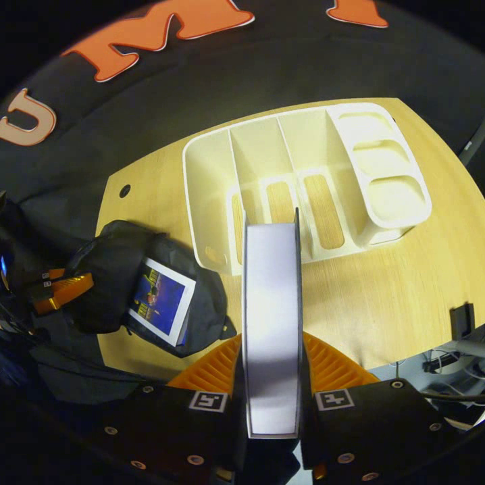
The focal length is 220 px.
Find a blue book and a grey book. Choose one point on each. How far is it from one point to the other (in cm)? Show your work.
Blue book: at (164, 300), depth ≈ 40.6 cm
Grey book: at (271, 317), depth ≈ 11.6 cm
Difference across the image ≈ 23.0 cm
Depth difference = 40.6 - 11.6 = 29.0 cm
Total distance = sqrt(difference across the image^2 + depth difference^2) = sqrt(23.0^2 + 29.0^2) = 37.0 cm
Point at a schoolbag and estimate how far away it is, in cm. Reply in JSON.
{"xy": [116, 270], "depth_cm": 35.6}
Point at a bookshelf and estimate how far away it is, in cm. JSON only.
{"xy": [305, 175], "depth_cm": 45.1}
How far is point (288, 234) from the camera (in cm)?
13.2
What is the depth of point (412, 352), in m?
0.300
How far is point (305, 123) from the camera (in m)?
0.298
